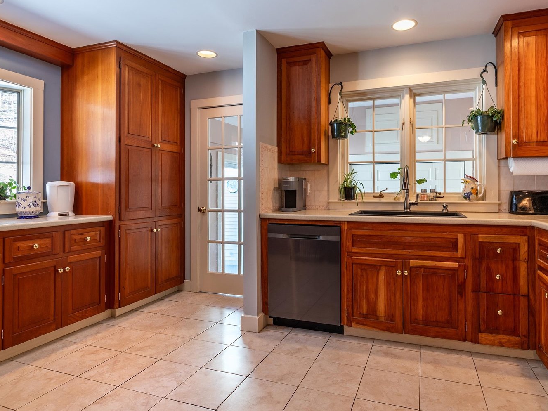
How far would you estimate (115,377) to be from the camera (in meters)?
2.15

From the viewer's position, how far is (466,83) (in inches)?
114

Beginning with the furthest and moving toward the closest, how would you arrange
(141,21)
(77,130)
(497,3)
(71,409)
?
1. (77,130)
2. (141,21)
3. (497,3)
4. (71,409)

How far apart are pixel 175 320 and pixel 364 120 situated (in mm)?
2533

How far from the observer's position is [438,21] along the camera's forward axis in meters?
2.54

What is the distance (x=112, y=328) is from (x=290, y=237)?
164 cm

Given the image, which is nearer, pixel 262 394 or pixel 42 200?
pixel 262 394

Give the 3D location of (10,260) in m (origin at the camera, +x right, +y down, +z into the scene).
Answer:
(-1.75, 0.36, 2.44)

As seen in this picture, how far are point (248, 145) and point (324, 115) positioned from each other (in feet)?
2.71

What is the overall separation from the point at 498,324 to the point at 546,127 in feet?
4.75

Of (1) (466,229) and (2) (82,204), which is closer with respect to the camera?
(1) (466,229)

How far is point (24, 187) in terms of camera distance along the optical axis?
10.0ft

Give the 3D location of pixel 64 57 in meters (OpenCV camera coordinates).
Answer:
(-1.88, -1.34, 3.22)

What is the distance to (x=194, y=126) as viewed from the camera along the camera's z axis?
3960 millimetres

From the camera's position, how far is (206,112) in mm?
3921

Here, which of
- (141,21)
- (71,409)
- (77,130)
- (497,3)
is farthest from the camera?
(77,130)

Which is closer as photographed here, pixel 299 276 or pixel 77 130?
pixel 299 276

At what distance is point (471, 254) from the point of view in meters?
2.28

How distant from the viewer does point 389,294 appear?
8.18 feet

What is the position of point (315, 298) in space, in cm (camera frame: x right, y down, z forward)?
(33, 73, 272)

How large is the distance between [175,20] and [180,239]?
88.4 inches

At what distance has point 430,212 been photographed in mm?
2890

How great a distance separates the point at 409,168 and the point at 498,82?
979mm
